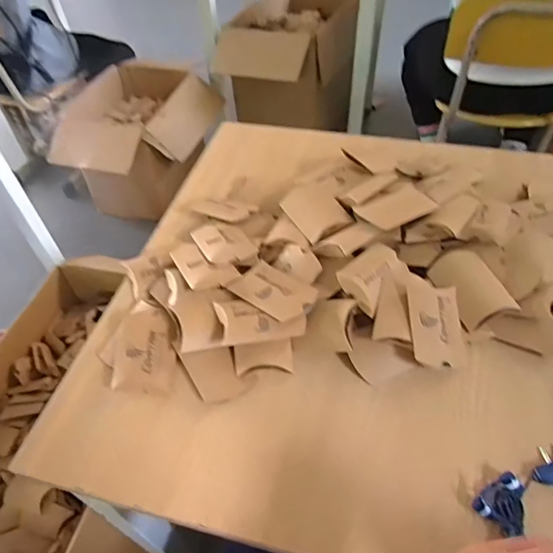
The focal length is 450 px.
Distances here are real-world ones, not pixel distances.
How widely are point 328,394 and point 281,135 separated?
444 mm

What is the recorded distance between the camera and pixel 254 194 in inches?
25.21

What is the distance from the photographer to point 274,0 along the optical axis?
2.133 m

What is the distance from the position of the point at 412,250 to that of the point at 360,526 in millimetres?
298

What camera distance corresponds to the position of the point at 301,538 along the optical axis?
344mm

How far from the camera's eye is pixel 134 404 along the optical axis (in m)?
0.424

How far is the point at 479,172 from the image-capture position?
24.80 inches

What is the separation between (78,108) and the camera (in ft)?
5.383

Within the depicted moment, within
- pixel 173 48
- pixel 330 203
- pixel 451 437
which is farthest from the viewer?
pixel 173 48

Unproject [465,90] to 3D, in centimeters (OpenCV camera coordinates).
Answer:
(49.3, -48.0, 124.8)

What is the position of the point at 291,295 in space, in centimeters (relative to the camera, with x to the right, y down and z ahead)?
(1.5, 2.1, 46.0)

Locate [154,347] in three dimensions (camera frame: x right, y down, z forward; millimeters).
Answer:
(-124, 73, 452)

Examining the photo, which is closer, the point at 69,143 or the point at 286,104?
the point at 69,143

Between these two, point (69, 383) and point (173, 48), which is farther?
point (173, 48)

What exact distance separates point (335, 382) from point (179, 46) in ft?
8.018

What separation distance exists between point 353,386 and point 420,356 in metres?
0.070

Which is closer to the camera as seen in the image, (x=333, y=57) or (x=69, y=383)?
(x=69, y=383)

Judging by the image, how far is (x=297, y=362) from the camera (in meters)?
0.443

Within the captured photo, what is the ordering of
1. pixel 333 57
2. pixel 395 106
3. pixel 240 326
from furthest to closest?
pixel 395 106 → pixel 333 57 → pixel 240 326

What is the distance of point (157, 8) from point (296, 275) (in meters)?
2.392

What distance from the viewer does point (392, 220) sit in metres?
0.532

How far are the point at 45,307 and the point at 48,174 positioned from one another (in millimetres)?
1257

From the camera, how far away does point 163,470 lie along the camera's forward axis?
1.264ft
